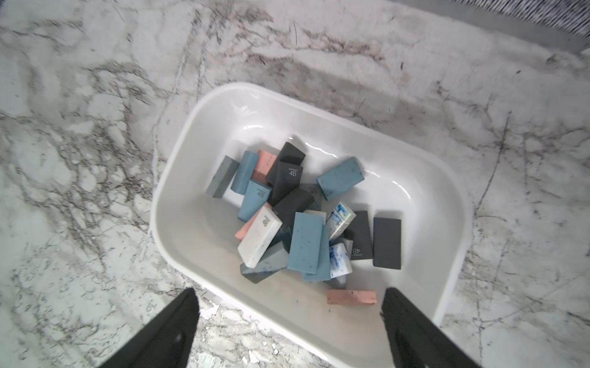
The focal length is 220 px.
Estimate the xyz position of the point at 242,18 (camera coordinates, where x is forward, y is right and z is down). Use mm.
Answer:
(284, -70, -205)

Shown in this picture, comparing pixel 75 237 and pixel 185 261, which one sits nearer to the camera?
pixel 185 261

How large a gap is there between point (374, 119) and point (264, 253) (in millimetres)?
179

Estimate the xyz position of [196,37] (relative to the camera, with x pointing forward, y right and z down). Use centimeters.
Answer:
(29.0, -13.4, -18.5)

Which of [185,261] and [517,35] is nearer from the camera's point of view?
[185,261]

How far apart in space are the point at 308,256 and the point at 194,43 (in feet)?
0.96

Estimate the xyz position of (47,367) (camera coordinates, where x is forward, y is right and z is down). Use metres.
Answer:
(0.264, -0.299, 0.207)

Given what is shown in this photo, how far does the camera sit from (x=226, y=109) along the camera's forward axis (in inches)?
8.61

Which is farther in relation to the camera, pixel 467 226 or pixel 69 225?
pixel 69 225

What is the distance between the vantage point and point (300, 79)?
264 mm

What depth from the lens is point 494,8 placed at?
0.720 feet

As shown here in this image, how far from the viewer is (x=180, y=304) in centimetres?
8.4

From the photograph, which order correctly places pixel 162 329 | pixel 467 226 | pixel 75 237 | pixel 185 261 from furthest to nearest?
1. pixel 75 237
2. pixel 185 261
3. pixel 467 226
4. pixel 162 329

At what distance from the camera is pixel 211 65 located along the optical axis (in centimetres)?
28.2

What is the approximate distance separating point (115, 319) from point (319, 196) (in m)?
0.28

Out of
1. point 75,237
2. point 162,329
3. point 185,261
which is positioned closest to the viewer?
point 162,329

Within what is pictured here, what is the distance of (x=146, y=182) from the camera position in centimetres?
27.5

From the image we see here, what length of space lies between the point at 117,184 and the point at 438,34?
0.42 meters

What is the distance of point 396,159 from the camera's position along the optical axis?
7.60 inches

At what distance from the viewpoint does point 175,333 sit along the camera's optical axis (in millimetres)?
79

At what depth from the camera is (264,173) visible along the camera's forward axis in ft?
0.79

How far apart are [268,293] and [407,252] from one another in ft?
0.47

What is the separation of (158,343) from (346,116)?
9.47 inches
